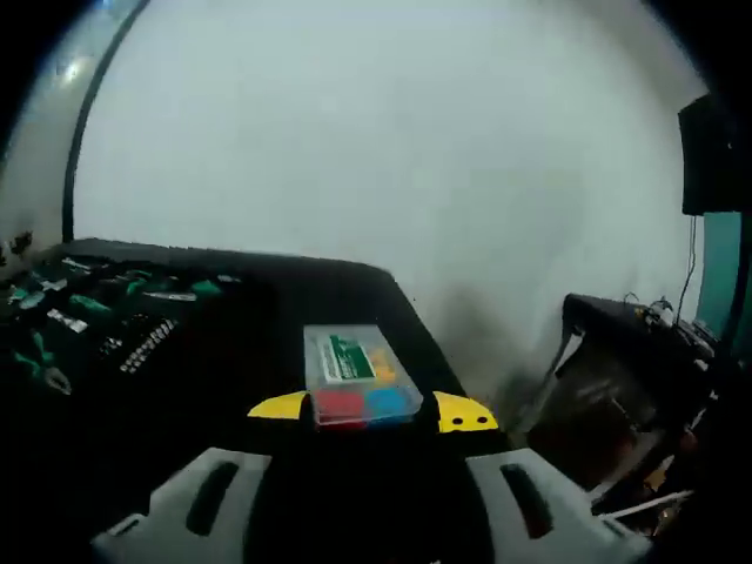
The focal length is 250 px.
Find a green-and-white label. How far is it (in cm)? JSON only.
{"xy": [346, 361], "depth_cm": 18.3}
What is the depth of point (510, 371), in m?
0.78
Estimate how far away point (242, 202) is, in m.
0.50
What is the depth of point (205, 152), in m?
0.44
